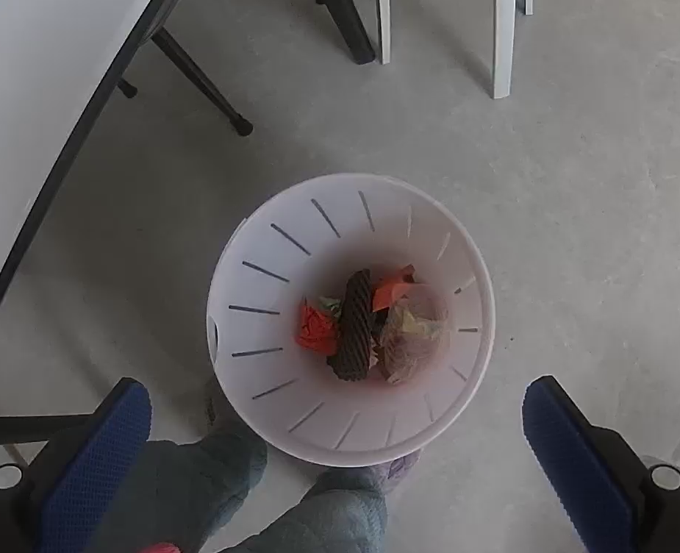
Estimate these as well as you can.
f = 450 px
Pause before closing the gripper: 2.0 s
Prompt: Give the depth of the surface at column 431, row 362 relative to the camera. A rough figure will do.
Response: 57 cm

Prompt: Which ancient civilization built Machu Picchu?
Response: The Inca

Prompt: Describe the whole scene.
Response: A round, pale container with slots in its sides is seen from above, with a dark ridged object and some crumpled red, orange and clear items at the bottom. Someone's legs are just below it, and table and chair legs stand on the grey floor around it. Two blue-padded gripper fingers show at the lower left and right.

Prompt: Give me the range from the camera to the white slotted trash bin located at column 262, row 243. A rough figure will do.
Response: 44 cm

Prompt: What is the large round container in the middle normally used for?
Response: It is normally used for holding things such as rubbish or laundry.

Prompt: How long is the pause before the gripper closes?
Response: 2.0 s

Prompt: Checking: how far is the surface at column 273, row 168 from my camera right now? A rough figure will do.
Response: 99 cm

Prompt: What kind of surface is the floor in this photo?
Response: Smooth grey concrete

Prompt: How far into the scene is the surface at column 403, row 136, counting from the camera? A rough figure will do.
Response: 93 cm

